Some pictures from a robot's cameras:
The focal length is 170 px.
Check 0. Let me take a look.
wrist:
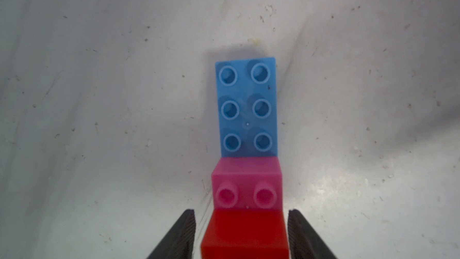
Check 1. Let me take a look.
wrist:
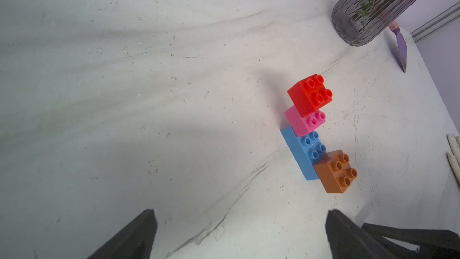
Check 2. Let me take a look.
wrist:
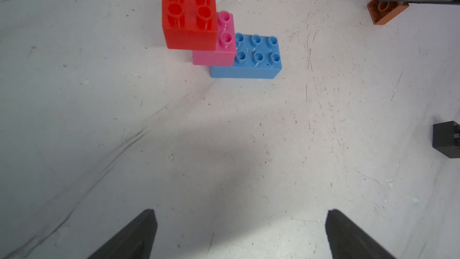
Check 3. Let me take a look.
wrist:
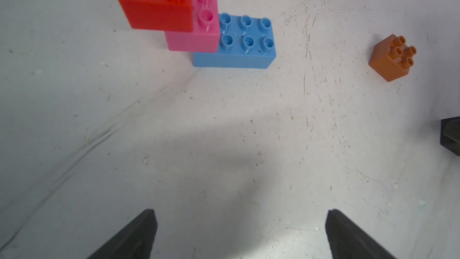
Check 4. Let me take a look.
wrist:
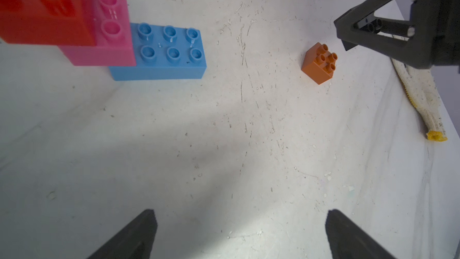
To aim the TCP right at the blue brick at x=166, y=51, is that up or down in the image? up
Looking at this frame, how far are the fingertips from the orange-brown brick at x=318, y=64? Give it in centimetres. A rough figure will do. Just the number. 18
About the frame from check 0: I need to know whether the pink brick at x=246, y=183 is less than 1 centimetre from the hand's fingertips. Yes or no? no
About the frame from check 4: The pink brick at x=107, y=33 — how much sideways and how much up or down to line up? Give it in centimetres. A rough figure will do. 7 to the left, 9 up
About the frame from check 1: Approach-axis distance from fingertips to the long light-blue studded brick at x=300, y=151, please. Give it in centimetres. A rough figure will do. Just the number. 10
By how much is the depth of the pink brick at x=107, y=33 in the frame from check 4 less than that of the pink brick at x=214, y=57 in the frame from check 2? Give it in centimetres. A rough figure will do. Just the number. 4
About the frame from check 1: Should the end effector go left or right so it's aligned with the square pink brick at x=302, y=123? right
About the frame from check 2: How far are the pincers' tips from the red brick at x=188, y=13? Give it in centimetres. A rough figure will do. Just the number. 12
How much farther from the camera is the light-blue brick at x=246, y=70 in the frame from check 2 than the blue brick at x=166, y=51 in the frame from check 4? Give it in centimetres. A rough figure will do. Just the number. 3
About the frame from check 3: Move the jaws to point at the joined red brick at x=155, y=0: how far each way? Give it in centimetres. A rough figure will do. 4 to the left, 10 up
